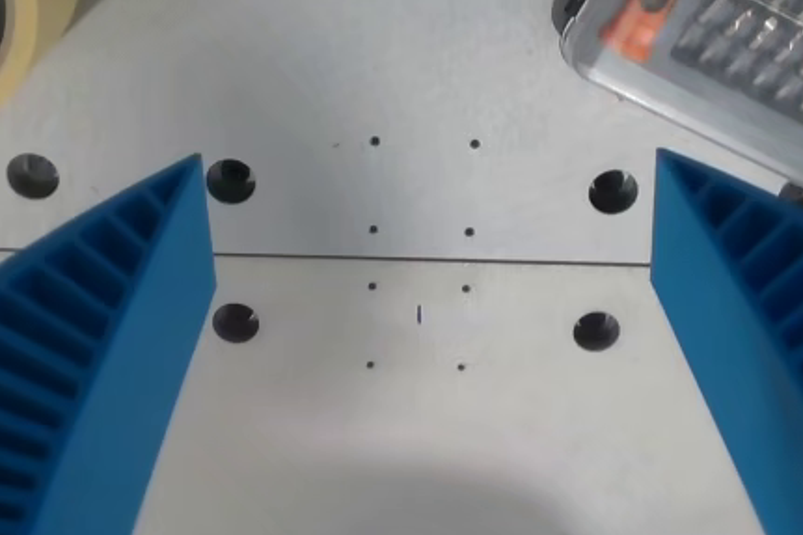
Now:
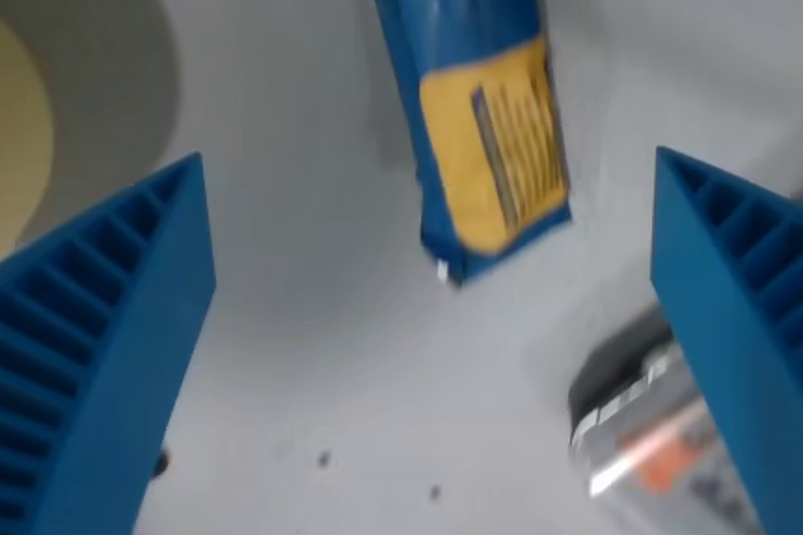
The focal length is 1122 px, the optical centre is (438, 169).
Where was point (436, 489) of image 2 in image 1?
[474, 138]
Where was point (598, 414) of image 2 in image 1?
[577, 17]
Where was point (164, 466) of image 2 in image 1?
[250, 188]
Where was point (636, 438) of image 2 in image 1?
[613, 26]
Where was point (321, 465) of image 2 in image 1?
[374, 147]
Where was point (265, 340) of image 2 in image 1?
[293, 47]
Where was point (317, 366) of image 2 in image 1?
[342, 57]
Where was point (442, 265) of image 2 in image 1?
out of view
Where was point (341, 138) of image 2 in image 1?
out of view
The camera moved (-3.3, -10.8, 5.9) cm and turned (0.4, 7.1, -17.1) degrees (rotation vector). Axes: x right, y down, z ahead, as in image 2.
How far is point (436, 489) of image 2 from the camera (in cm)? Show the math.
Match in image 1: (474, 138)
Lens distortion: small
Corrected for the turn = (474, 138) rotated by (-0.4, -7.1, 17.1) degrees = (343, 137)
Disparity in y = 137 − 489 = -352 px
Pixels from centre = 137 − 169 = -32 px
Depth = (focal length × move down − pixels from centre × move ahead) ÷ disparity = (1122 × (-10.8) − (-32) × 5.9) ÷ (-352) = (-12117.6 − (-188.8)) ÷ (-352) = -11928.8 ÷ (-352) = 33.9 cm
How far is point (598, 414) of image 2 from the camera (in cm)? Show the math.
Match in image 1: (577, 17)
Lens distortion: small
Corrected for the turn = (577, 17) rotated by (-0.4, -7.1, 17.1) degrees = (476, 53)
Disparity in y = 53 − 414 = -361 px
Pixels from centre = 53 − 169 = -116 px
Depth = (focal length × move down − pixels from centre × move ahead) ÷ disparity = (1122 × (-10.8) − (-116) × 5.9) ÷ (-361) = (-12117.6 − (-684.4)) ÷ (-361) = -11433.2 ÷ (-361) = 31.7 cm
